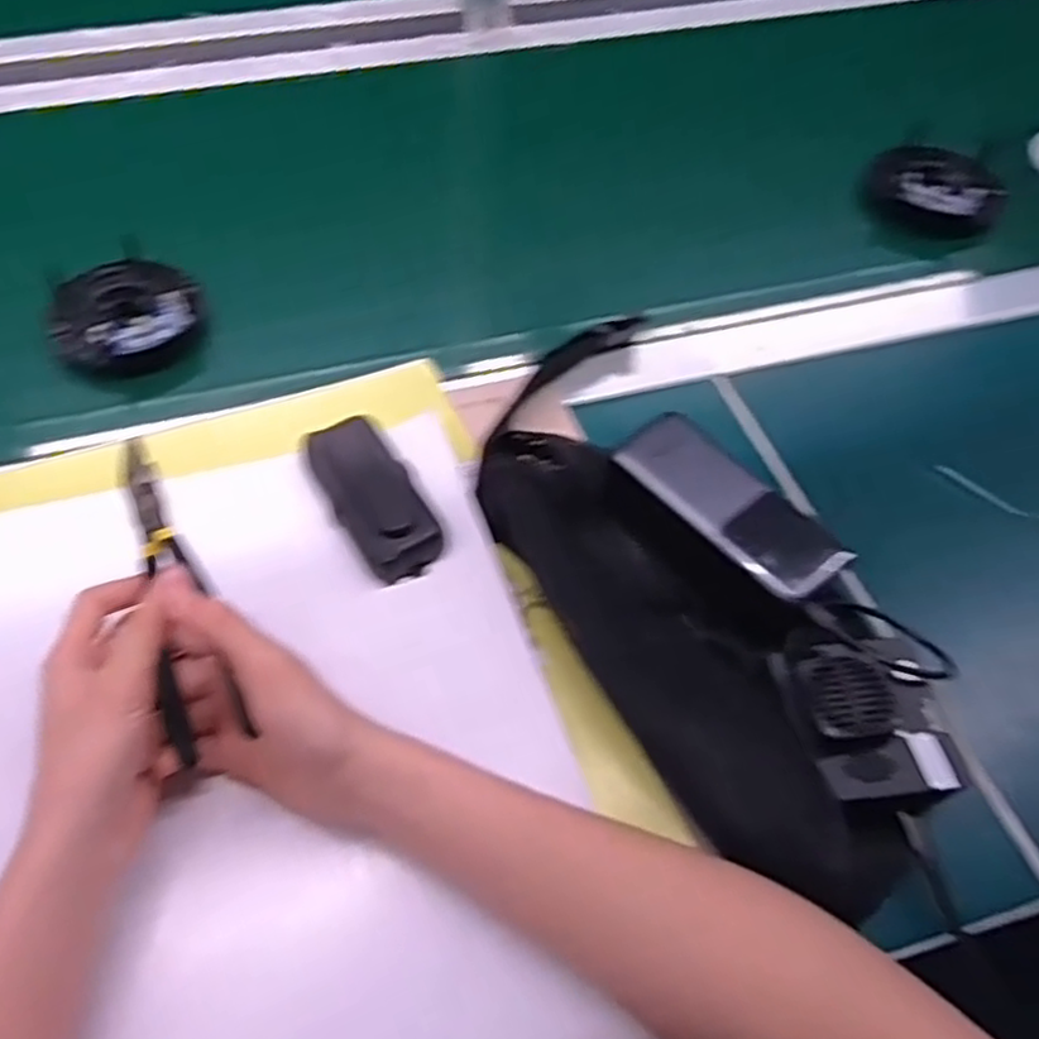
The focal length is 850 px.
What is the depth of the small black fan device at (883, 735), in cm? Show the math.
Edges: (830, 642), (911, 812)
Actual span ~ 9.0 cm
Apparent span = sqrt((911 - 830)**2 + (812 - 642)**2) = 188 px
Depth = focal length * actual span / apparent span = 850 * 9.0 / 188 = 40.7 cm
